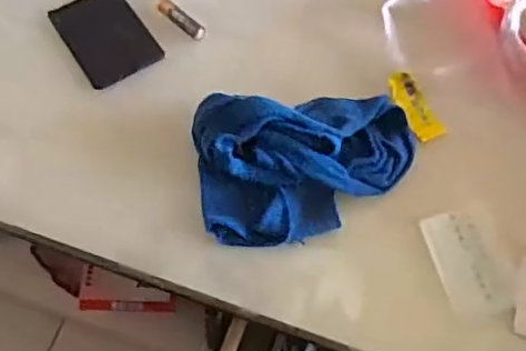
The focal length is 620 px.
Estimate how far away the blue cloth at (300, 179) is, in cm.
46.5
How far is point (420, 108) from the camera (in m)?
0.504
